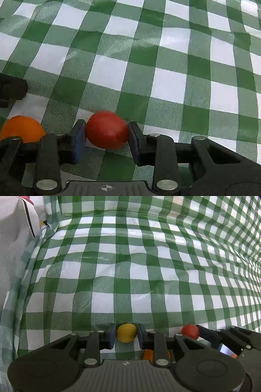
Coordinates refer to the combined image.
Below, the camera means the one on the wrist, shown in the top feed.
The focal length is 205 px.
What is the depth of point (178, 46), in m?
0.213
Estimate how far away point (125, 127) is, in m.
0.136
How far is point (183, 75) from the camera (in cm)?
19.6
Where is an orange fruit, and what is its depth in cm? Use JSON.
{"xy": [22, 128], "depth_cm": 14.1}
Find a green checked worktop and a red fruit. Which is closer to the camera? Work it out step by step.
Green checked worktop: at (136, 25), depth ≈ 22.6 cm
Red fruit: at (107, 130), depth ≈ 13.2 cm
Depths: 13.2 < 22.6
Closer to the camera: red fruit
